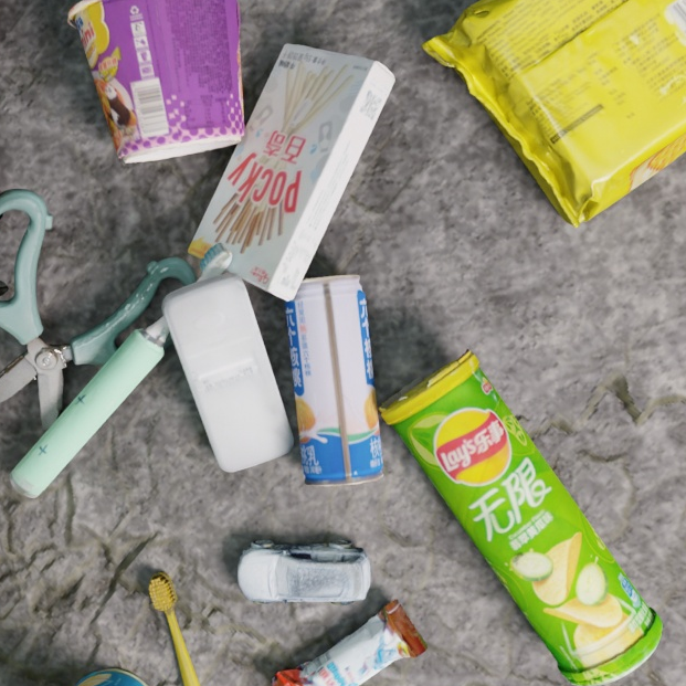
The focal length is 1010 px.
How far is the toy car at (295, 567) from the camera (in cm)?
68.5
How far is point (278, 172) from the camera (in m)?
0.646
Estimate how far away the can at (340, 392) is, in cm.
66.8
